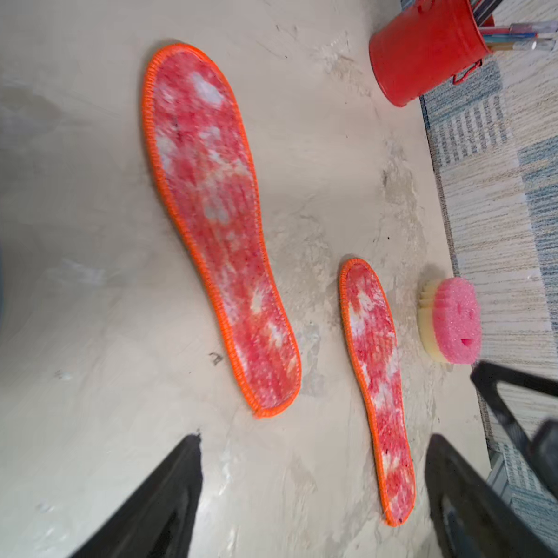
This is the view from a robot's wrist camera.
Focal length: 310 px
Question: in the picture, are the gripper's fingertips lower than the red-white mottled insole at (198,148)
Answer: Yes

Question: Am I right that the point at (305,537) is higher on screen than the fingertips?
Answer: No

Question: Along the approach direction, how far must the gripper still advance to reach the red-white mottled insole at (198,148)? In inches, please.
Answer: Roughly 6.0 inches

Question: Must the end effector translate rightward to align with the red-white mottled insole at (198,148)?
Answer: No

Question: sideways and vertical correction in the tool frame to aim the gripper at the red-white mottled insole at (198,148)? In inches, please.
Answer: Left: 3.0 inches, up: 2.5 inches

